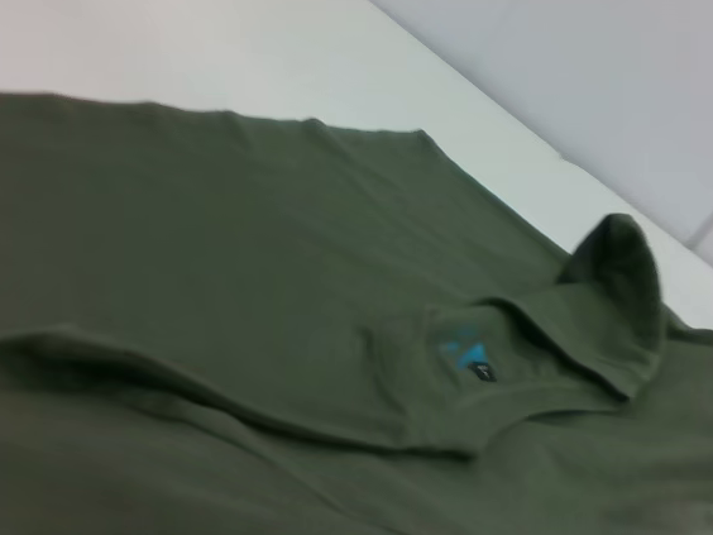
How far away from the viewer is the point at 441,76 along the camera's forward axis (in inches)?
39.79

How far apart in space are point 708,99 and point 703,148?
2.18 inches

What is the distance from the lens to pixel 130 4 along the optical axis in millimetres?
657

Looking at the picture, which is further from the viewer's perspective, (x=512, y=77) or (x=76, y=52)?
(x=512, y=77)

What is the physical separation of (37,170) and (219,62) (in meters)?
0.28

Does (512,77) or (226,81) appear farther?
(512,77)

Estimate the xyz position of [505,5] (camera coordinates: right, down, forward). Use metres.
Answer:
(0.199, -0.352, 1.038)

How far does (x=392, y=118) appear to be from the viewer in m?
0.75

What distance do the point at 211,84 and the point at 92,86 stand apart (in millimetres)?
117

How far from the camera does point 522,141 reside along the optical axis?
0.94 m

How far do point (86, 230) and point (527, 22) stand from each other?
797 millimetres

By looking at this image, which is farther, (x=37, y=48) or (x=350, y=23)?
(x=350, y=23)

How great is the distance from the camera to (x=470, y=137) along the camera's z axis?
2.740 ft

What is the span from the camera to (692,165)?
89.4cm

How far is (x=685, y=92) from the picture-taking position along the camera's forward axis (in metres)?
0.89

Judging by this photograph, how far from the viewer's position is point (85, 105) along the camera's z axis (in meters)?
0.46

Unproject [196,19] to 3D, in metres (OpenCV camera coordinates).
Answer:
(-0.146, -0.227, 0.707)
